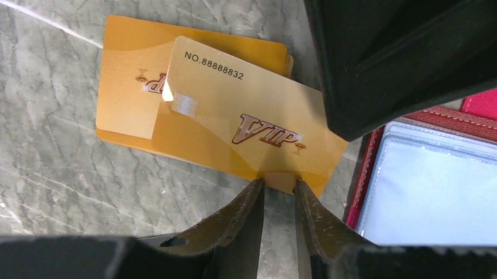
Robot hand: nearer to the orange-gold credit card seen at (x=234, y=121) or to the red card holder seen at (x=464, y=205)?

the orange-gold credit card

